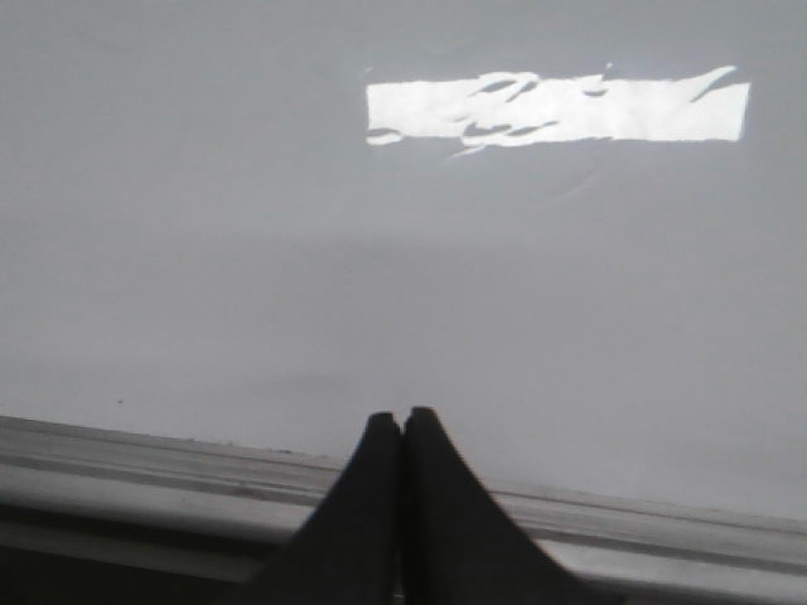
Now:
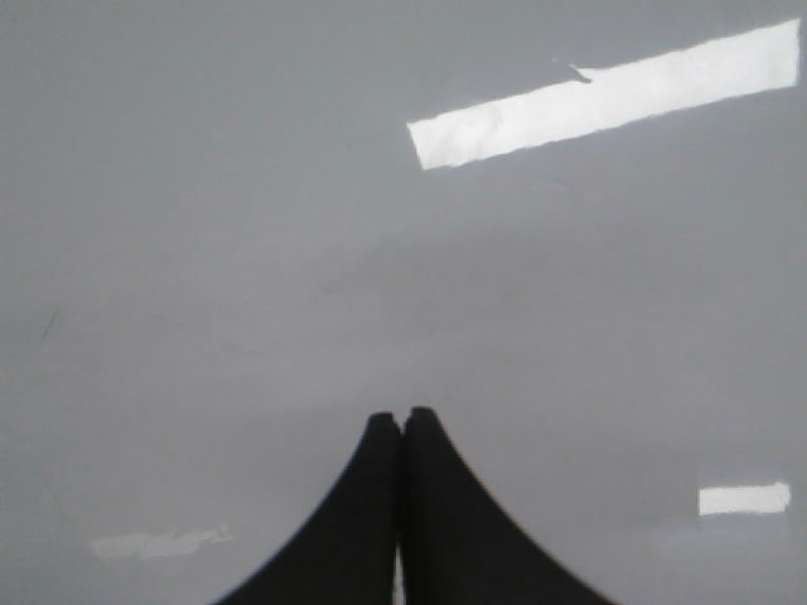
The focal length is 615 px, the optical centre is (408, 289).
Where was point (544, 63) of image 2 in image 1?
out of view
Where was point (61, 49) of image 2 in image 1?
out of view
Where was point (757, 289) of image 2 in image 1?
[787, 90]
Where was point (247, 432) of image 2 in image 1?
[72, 144]
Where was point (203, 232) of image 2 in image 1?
out of view
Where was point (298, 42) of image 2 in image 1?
out of view
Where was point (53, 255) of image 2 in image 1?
out of view
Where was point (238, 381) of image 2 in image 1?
[77, 75]
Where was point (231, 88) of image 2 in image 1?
out of view
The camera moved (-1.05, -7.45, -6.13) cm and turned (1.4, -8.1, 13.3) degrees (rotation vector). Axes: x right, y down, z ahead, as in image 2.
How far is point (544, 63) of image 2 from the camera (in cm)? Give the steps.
In image 1: out of view, so can't triangulate
Estimated depth ≈ 24.5 cm
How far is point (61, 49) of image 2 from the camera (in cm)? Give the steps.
In image 1: out of view, so can't triangulate
Estimated depth ≈ 31.0 cm
